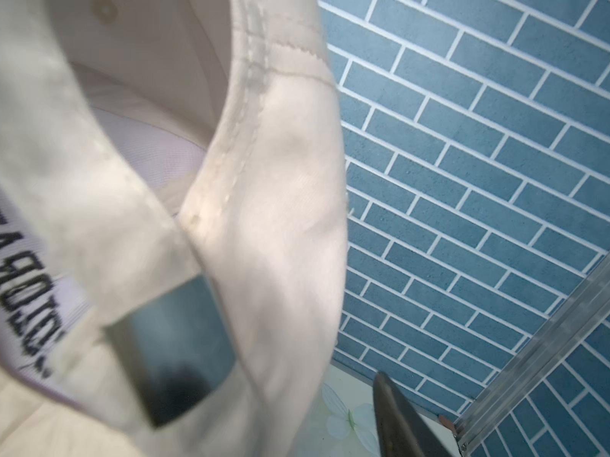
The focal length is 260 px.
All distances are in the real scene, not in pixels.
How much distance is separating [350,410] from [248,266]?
0.469 metres

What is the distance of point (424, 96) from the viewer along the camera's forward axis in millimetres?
404

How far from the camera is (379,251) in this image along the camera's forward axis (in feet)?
1.551

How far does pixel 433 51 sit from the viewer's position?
0.389m

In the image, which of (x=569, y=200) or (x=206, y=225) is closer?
(x=206, y=225)

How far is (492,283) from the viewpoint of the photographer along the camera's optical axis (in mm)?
444

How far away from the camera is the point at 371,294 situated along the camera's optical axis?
1.623 ft

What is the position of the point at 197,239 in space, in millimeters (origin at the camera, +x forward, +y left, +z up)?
(65, 28, -3)

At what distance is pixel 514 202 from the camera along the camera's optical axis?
40.9 cm

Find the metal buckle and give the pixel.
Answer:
(169, 353)

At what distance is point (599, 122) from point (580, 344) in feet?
1.026

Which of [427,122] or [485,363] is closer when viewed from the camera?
[427,122]

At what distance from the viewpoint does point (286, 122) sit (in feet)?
0.260

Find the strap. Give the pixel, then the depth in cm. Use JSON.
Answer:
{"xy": [127, 221], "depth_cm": 5.4}

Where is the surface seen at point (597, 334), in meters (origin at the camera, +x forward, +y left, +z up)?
(0.400, -0.447, -0.152)

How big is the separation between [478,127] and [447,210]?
0.123 m

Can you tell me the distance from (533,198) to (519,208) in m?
0.021

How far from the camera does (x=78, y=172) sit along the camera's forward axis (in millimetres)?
52

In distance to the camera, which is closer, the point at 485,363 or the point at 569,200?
the point at 569,200
